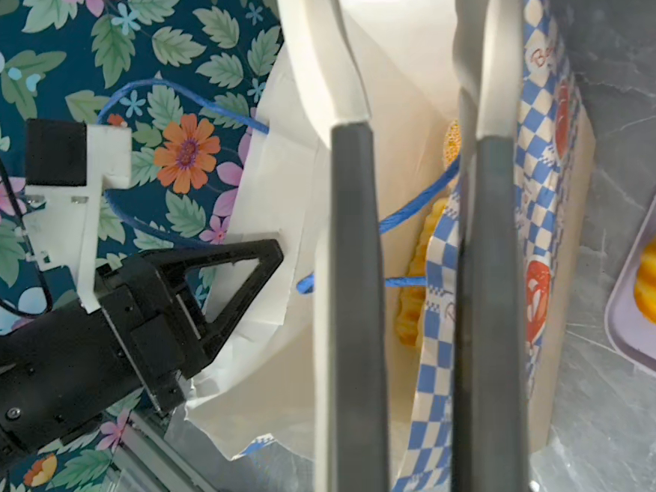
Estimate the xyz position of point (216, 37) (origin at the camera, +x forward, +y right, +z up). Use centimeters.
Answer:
(73.0, -14.6, 27.6)

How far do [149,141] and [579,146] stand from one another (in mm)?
547

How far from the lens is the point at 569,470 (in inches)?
16.47

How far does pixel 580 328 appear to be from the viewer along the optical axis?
43.3 cm

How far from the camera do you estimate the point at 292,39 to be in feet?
0.29

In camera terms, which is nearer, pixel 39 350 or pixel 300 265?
pixel 39 350

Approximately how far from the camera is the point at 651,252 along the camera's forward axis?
37.4cm

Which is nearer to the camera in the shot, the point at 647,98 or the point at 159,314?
the point at 159,314

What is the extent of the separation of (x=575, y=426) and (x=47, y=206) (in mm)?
420

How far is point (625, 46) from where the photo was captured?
1.502ft

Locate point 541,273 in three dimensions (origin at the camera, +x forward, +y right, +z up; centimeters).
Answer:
(31.9, 14.4, -1.7)

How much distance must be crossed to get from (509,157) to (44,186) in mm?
268

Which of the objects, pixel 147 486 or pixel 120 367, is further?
pixel 147 486

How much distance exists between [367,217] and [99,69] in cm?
66.5

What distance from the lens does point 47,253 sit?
0.29 m

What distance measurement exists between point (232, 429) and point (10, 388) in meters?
0.11

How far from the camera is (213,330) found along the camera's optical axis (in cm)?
31.6

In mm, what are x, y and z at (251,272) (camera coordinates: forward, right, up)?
(336, -44, -15)

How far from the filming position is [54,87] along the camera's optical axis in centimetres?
62.5

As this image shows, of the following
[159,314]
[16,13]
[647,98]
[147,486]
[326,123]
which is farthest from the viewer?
[147,486]

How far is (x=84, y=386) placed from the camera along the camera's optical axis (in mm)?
280

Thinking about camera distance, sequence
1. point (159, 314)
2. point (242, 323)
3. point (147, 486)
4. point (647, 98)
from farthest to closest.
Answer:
point (147, 486) → point (647, 98) → point (242, 323) → point (159, 314)

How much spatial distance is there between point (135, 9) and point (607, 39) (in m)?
0.55
